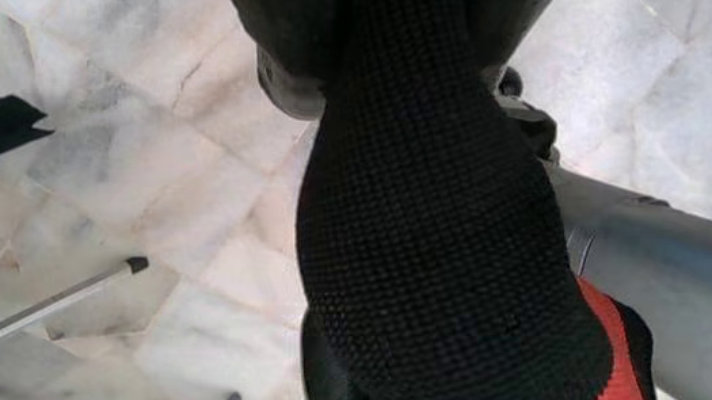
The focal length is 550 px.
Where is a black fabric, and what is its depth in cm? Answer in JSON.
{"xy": [442, 289], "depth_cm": 5.6}
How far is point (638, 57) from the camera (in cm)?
87.1
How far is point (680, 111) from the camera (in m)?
0.818
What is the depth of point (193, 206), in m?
0.800
